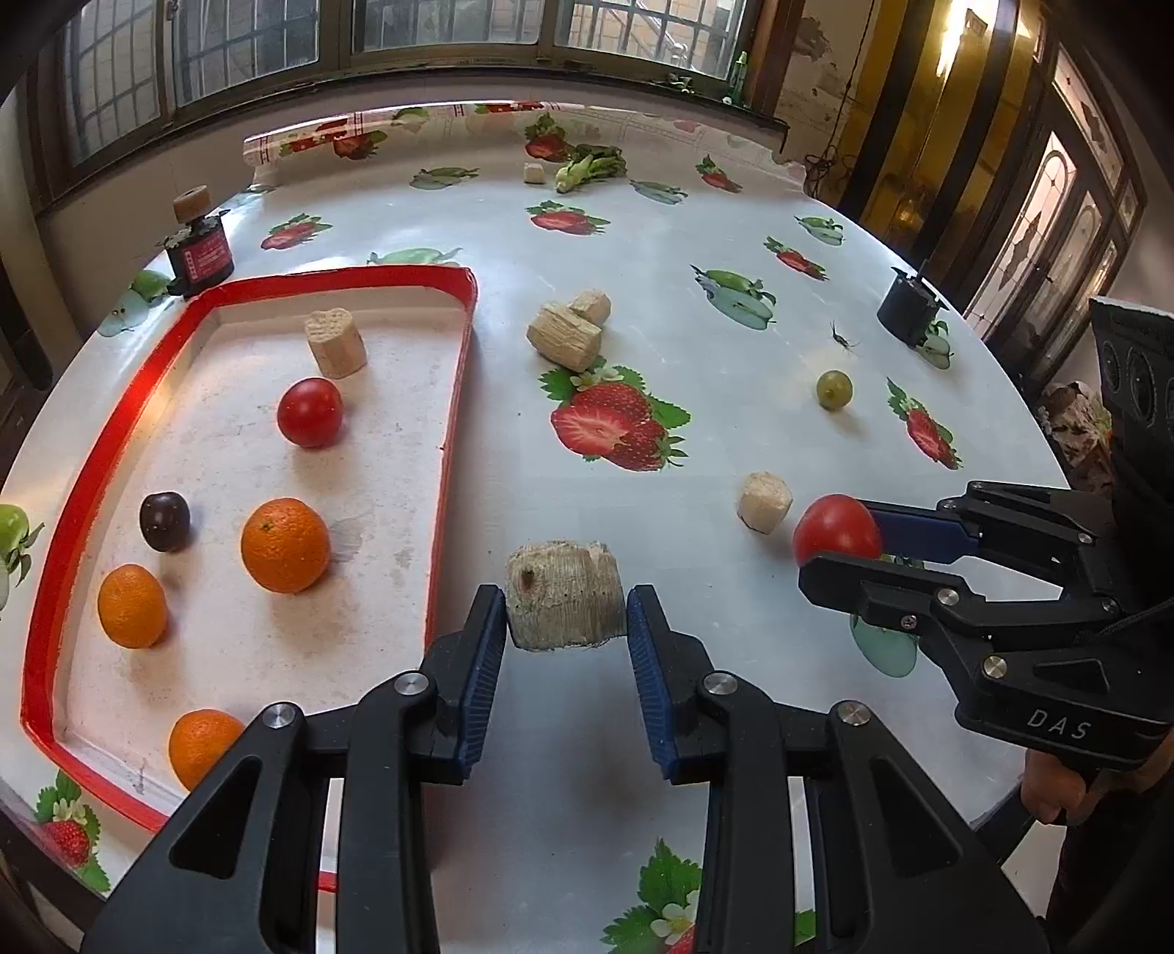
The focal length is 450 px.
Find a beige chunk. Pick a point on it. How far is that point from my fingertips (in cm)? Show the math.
Where the fingertips would meet: pixel (562, 599), depth ≈ 13.1 cm
Beige chunk: pixel (564, 597), depth ≈ 10.9 cm
Forward = object depth - fingertip depth = 10.9 - 13.1 = -2.2 cm
Right of the fingertips ≈ 0.0 cm
Down from the fingertips ≈ -0.6 cm
Total distance = sqrt(forward^2 + right^2 + down^2) = sqrt((-2.2)^2 + 0.0^2 + (-0.6)^2) = 2.3 cm
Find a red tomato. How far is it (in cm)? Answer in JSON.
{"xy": [312, 405], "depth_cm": 17.6}
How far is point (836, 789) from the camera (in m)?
0.05
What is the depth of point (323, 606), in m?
0.15
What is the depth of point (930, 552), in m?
0.12
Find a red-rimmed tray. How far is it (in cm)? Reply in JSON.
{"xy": [193, 419], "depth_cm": 19.3}
